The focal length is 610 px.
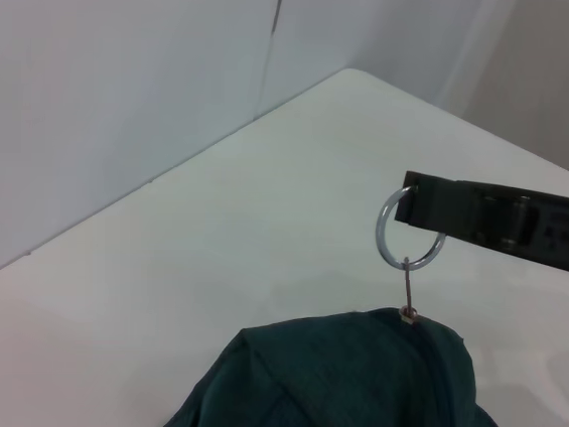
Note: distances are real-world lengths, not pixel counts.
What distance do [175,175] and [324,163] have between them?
0.501ft

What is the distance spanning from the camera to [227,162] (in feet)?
1.89

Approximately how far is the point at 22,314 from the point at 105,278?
6.1cm

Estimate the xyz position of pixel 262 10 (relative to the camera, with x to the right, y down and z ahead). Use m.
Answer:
(-0.019, -0.173, 0.525)

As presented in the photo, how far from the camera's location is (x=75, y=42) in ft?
1.22

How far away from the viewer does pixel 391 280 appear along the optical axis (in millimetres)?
508

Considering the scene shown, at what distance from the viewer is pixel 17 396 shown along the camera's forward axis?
362mm

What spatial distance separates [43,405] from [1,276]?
108 mm

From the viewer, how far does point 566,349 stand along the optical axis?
0.50 metres

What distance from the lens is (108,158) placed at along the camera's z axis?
1.522 feet

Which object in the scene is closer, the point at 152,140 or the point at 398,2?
the point at 152,140

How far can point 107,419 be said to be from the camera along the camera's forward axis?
14.34 inches

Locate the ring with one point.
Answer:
(409, 235)

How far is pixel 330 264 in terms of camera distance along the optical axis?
507 mm

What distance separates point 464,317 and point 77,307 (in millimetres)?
296

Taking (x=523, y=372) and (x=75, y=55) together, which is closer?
(x=75, y=55)

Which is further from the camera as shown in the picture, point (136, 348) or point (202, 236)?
point (202, 236)

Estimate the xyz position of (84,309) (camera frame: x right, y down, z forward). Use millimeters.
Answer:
(-138, 66, 419)
